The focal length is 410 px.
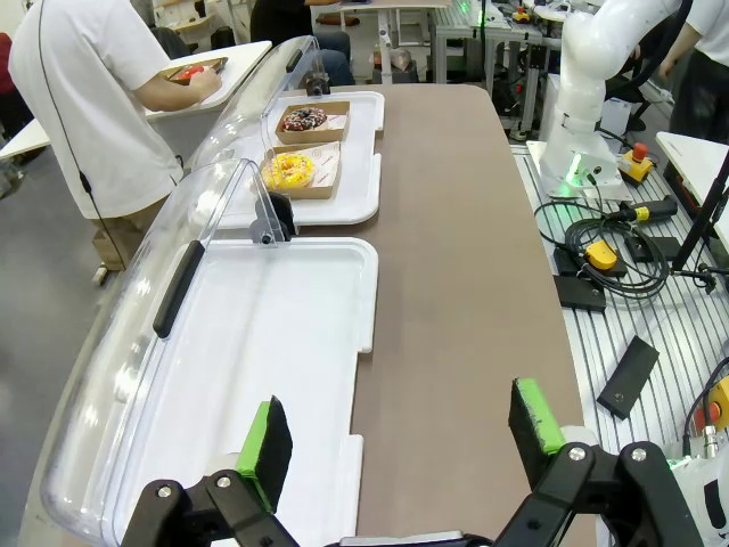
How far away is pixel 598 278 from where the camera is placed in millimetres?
674

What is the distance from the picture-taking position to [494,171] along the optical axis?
699mm

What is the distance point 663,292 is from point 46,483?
965 mm

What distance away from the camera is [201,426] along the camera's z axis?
0.424m

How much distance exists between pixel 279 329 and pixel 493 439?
0.932ft

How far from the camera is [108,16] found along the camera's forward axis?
22.47 inches

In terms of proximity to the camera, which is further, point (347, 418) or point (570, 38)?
point (570, 38)

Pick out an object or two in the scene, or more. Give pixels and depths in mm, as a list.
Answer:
- empty white tray (273, 342): 492 mm

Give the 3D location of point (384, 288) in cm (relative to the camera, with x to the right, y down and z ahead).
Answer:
(2.9, 1.3, 54.4)

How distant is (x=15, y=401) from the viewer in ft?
4.522

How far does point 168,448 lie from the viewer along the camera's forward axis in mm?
405

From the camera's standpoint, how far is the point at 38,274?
1911mm

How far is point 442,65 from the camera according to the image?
2.202 m

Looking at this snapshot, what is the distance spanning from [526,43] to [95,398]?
260.6cm

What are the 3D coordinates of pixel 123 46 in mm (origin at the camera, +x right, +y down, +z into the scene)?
(-471, -458, 625)

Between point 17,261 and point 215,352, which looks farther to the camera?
point 17,261

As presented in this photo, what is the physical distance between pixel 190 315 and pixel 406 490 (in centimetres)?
36.0

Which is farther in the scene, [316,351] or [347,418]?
[316,351]
